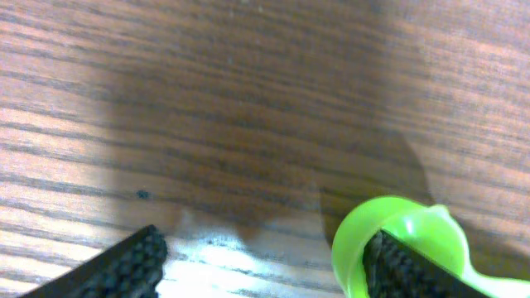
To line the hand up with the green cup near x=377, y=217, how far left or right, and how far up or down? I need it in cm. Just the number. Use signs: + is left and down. (-4.0, -0.8)
